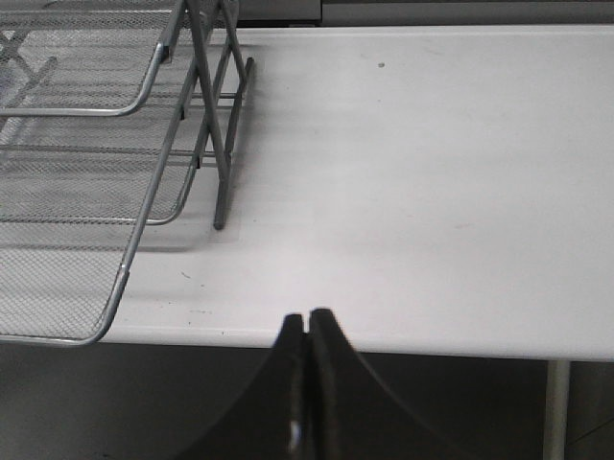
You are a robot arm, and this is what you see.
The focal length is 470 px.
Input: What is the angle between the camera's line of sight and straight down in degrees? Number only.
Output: 35
